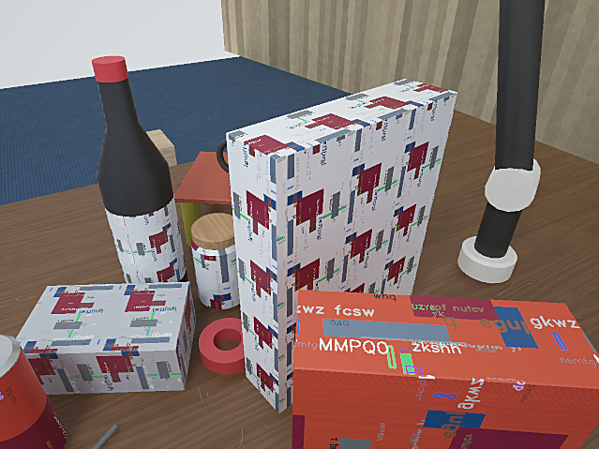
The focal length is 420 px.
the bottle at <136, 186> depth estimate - 42.4 centimeters
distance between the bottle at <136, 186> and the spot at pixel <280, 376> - 23.5 centimeters
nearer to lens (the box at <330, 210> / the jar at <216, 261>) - The box
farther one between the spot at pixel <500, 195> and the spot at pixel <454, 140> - The spot at pixel <454, 140>
